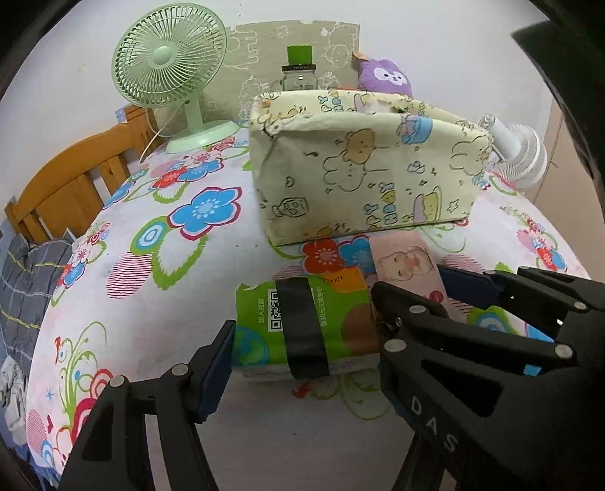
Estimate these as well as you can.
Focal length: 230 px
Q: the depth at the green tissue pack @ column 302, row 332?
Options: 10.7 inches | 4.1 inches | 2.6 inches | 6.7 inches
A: 4.1 inches
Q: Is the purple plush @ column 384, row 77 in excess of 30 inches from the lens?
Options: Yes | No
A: No
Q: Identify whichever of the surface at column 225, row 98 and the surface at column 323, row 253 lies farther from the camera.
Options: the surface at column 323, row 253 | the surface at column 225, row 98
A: the surface at column 225, row 98
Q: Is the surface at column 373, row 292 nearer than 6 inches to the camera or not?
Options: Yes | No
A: Yes
